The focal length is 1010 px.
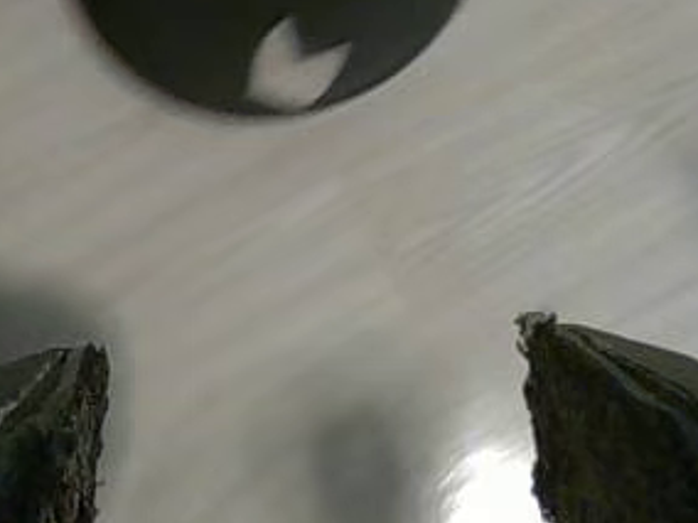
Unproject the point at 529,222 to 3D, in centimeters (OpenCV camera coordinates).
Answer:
(11.7, -2.5, 68.5)

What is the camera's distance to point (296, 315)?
689 millimetres

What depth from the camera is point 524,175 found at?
69.3cm

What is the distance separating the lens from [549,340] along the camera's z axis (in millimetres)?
107

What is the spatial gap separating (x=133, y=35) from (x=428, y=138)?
0.800 ft

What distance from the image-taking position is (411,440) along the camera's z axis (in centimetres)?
66.2

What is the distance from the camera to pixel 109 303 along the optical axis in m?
0.718

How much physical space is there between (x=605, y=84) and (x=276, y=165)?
0.229 m

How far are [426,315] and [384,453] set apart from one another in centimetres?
9.5

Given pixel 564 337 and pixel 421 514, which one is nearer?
pixel 564 337

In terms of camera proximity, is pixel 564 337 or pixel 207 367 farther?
pixel 207 367

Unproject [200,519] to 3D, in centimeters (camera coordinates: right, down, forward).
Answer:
(-10.0, 17.4, 66.7)

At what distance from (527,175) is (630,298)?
0.104 meters

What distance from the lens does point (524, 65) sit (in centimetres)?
71.3

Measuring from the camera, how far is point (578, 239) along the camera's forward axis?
0.680 metres

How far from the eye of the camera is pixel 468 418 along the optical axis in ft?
2.169

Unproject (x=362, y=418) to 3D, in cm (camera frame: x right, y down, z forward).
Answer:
(0.8, 10.4, 66.8)

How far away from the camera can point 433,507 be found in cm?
65.2

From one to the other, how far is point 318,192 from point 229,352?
12.8 centimetres

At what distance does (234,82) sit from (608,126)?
262mm
